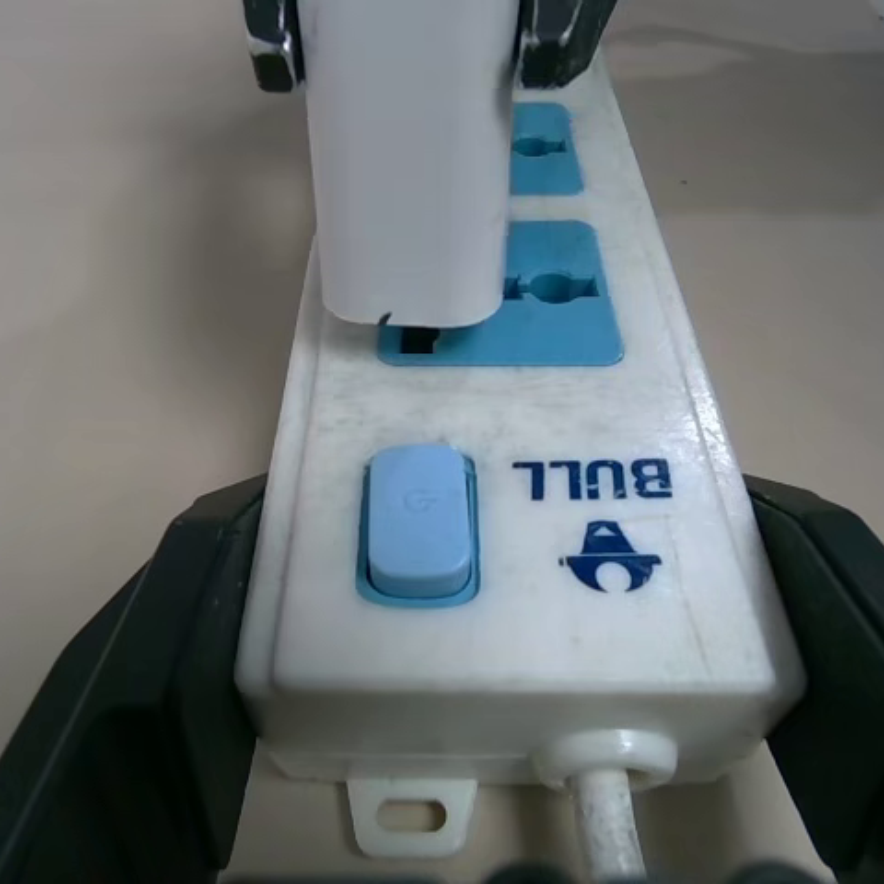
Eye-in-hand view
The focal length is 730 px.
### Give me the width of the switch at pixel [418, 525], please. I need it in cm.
1.1 cm

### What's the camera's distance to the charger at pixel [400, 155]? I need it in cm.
7.4 cm

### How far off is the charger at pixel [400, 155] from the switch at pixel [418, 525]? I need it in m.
0.038 m

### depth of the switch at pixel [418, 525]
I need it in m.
0.077 m

